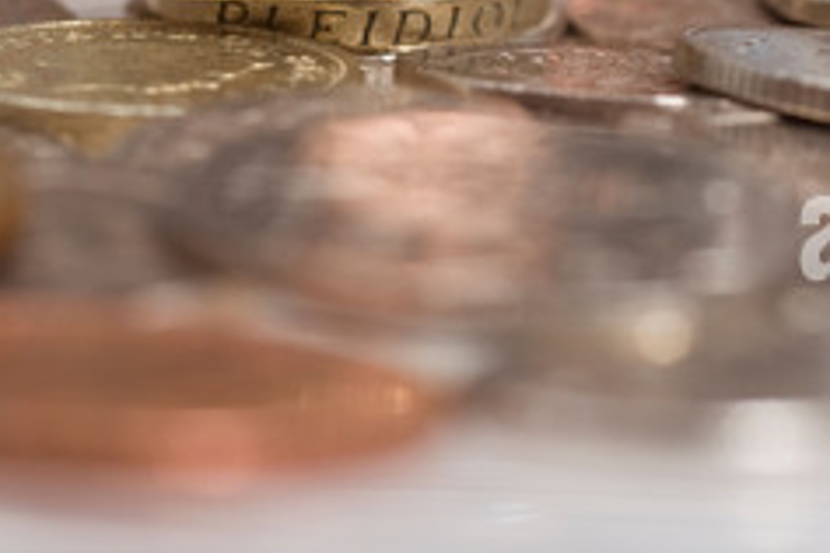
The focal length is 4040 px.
depth of the tilted silver coin at (478,218): 18.0cm
spatial distance the point at (544,257) to the tilted silver coin at (478,218): 0.5cm
distance camera to the gold-coloured coin at (117,75): 20.1cm
camera-to-point at (145,316) distance: 17.6cm
the point at (344,334) z distance from camera: 17.5cm
